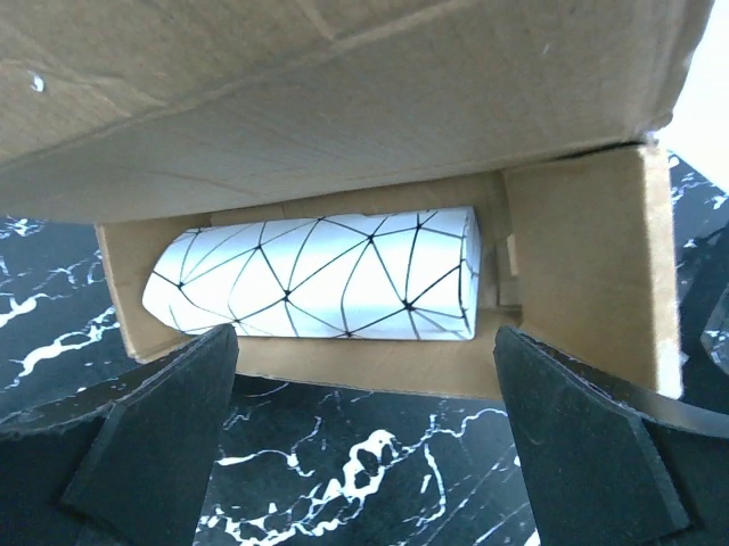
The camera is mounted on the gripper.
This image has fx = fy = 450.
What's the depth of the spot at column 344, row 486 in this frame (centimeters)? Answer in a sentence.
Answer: The spot at column 344, row 486 has a depth from the camera of 24.6 cm.
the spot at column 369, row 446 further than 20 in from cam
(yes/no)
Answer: no
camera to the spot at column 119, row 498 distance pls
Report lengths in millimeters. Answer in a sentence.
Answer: The depth of the spot at column 119, row 498 is 79 mm.
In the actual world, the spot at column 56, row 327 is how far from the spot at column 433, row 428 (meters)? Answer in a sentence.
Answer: The distance of the spot at column 56, row 327 from the spot at column 433, row 428 is about 0.230 m.
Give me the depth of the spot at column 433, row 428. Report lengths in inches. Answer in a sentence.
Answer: The estimated depth of the spot at column 433, row 428 from the camera is 10.9 in.
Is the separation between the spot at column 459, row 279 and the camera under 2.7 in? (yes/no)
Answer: no
